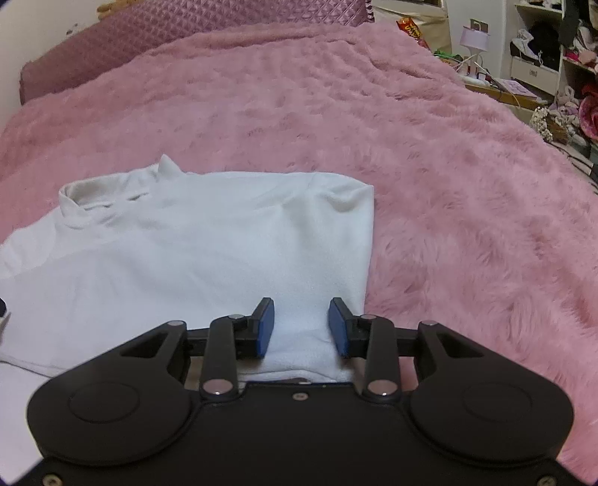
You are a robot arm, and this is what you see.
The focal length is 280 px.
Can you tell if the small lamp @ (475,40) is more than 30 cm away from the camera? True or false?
true
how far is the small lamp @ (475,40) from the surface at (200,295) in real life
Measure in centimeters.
98.0
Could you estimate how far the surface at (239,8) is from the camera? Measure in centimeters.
88.8
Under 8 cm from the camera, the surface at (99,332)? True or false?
false
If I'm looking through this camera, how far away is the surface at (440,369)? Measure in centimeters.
6.0
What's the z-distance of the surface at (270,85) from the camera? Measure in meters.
0.600
